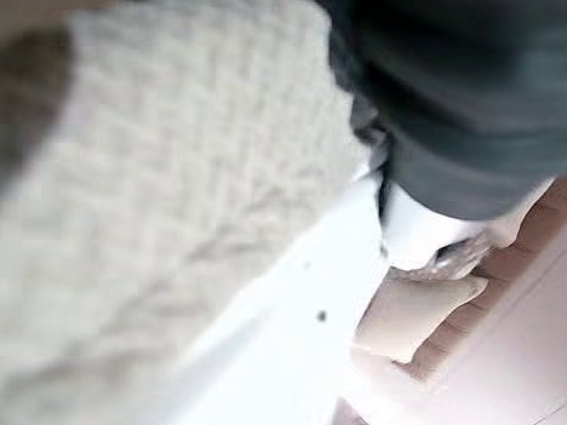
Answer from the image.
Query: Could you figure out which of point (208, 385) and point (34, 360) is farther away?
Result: point (208, 385)
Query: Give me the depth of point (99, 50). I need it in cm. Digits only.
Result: 10.6
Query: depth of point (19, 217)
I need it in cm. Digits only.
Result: 9.4
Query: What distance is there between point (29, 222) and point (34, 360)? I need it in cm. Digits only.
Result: 3.7
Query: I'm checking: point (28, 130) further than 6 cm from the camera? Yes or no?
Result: Yes.
